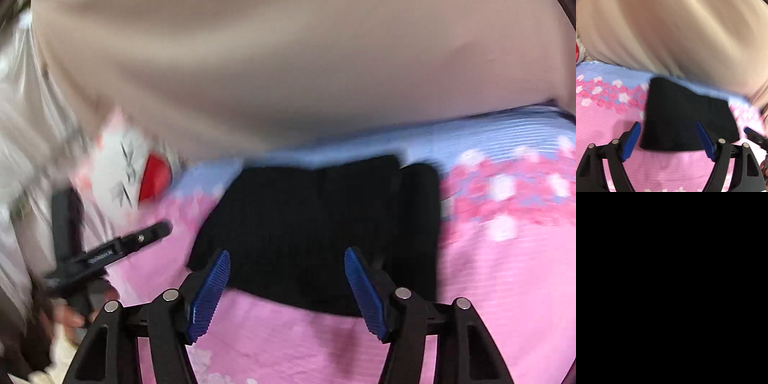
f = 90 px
range to the point at (697,149) ... 6.4 inches
distance from the folded black knit pants @ (687,118) to the smooth beige fabric @ (675,37) ... 7.9 inches
distant one of the folded black knit pants @ (687,118), the point at (665,176) ... the folded black knit pants @ (687,118)
the smooth beige fabric @ (675,37) distance from viewpoint ... 7.8 inches
the point at (613,95) distance to camera ... 9.0 inches
range the point at (689,119) to the point at (664,122) ... 2.3 inches
